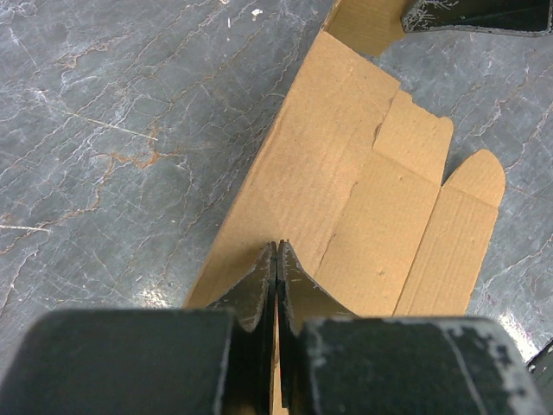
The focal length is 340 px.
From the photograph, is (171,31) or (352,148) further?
(171,31)

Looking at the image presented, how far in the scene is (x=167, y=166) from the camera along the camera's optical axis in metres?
0.232

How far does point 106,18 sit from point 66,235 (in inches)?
5.94

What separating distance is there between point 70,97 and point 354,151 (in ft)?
0.629

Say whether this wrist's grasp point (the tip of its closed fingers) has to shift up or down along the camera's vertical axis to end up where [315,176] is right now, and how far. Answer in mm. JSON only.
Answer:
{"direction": "up", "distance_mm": 34}

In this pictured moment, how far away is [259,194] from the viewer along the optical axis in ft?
0.500

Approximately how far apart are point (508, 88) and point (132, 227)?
1.070 feet

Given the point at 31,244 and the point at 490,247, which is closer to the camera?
the point at 31,244

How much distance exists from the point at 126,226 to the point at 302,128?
5.48 inches

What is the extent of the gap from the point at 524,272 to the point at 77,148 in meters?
0.355

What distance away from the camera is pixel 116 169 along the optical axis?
225mm

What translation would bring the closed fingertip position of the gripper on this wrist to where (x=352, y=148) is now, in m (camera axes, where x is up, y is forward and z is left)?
(0.049, 0.016, -0.036)

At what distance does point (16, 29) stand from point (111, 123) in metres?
0.084

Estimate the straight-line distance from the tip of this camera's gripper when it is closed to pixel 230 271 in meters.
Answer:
0.022

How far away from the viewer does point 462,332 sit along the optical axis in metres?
0.033

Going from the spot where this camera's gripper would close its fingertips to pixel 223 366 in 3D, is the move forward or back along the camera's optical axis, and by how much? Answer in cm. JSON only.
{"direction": "back", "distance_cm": 11.7}

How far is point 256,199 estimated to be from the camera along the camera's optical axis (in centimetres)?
15.2

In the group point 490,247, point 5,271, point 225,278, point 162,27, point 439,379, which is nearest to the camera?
point 439,379

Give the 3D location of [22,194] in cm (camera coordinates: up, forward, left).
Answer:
(0.8, 21.3, 16.5)

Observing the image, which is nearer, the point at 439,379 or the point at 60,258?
the point at 439,379

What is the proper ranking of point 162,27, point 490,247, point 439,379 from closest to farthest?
point 439,379
point 162,27
point 490,247

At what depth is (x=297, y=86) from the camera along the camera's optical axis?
15.9cm

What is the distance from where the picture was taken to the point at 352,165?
165 mm

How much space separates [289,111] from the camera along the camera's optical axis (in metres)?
0.157

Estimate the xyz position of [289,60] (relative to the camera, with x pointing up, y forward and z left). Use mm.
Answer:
(111, 255, -5)

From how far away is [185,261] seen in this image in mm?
229

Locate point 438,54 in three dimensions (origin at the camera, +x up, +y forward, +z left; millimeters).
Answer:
(129, 281, -131)
